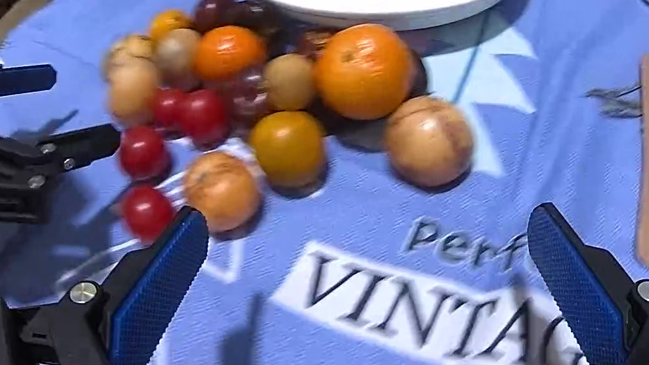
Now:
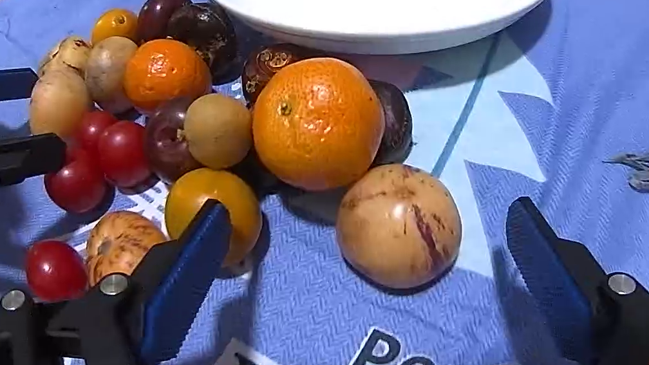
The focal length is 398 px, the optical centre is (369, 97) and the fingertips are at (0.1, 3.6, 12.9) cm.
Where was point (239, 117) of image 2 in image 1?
[306, 70]
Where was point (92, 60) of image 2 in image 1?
[161, 48]
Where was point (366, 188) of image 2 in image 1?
[404, 110]
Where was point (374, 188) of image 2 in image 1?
[411, 108]
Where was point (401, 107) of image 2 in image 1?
[420, 66]
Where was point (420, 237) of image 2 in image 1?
[448, 138]
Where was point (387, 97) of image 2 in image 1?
[411, 55]
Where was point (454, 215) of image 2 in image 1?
[470, 128]
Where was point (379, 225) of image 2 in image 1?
[418, 132]
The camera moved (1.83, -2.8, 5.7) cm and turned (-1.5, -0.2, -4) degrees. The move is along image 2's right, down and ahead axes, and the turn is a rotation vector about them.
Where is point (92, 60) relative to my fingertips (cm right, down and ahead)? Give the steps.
In image 1: (161, 48)
Lens distortion: too large to triangulate
Depth by eye ≈ 17.6 cm
Right of the camera ≈ -15.0 cm
Down from the camera ≈ -2.0 cm
From the fingertips = (right, down, depth) − fingertips = (-15.0, -2.0, 17.6) − (0.1, 3.6, 12.9) = (-15.1, -5.6, 4.7) cm
Between the fingers? no
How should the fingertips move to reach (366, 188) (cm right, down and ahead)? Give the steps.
In image 1: (404, 110)
Lens distortion: small
With the camera's turn undone = (404, 110) rotated by (1.5, 0.2, 4) degrees = (405, 102)
Shift in y = 102 − 188 = -86 px
Pixels from centre = 102 − 97 = 5 px
Depth = (focal length × move down − pixels from centre × move ahead) / shift = (398 × (-2.8) − 5 × 5.7) / (-86) = (-1114.4 − 28.5) / (-86) = -1142.9 / (-86) = 13.3 cm
Right of the camera = (x − centre x) × depth / focal length = (366 − 369) × 13.3 / 398 = -0.1 cm
Down from the camera = (y − centre y) × depth / focal length = (188 − 97) × 13.3 / 398 = 3.0 cm
From the fingertips = (right, down, depth) − fingertips = (-0.1, 3.0, 13.3) − (0.1, 3.6, 12.9) = (-0.2, -0.6, 0.4) cm
Between the fingers? maybe
